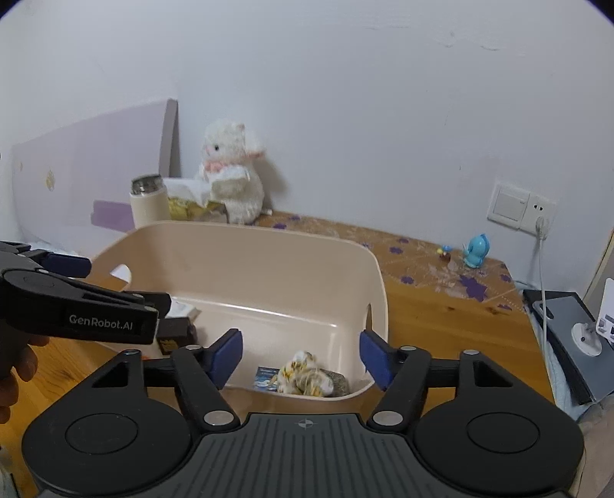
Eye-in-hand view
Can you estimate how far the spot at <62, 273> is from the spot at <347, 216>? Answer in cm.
57.0
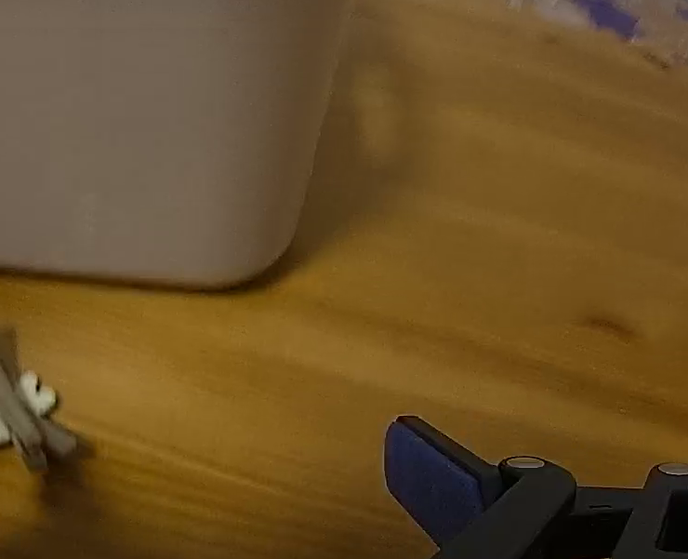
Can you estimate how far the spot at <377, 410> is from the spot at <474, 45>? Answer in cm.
25.9
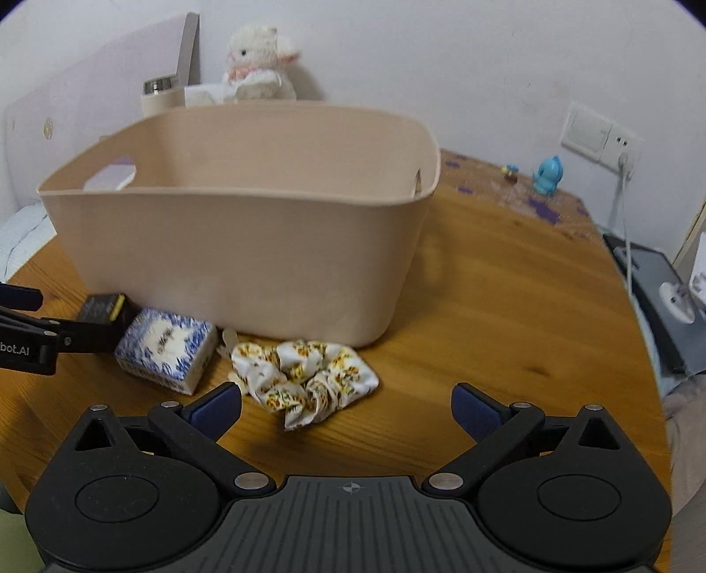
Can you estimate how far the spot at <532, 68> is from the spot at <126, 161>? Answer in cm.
62.4
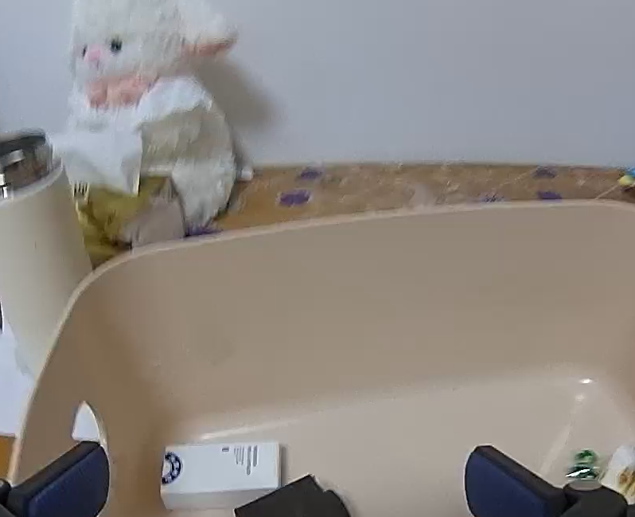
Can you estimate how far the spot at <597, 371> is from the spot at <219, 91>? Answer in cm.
44.9
